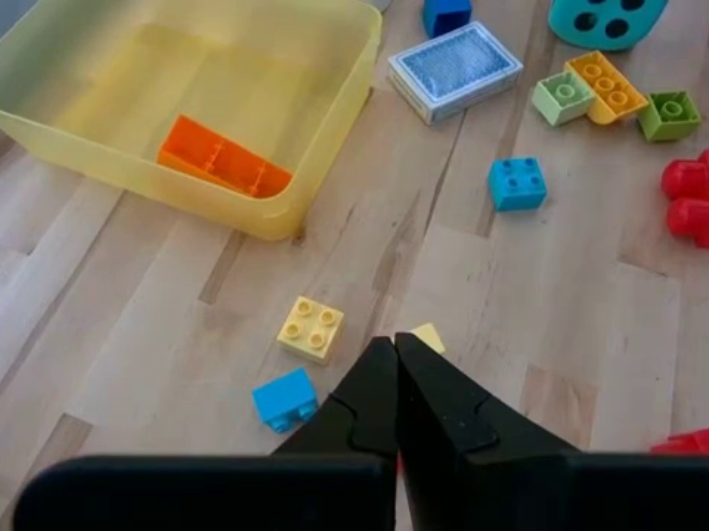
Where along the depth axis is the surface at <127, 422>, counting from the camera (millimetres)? 289
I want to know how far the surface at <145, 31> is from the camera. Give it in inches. 17.3
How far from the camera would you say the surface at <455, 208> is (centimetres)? 35.3
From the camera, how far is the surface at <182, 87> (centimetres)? 40.8
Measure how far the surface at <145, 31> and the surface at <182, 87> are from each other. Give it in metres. 0.085
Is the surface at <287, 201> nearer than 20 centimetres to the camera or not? no
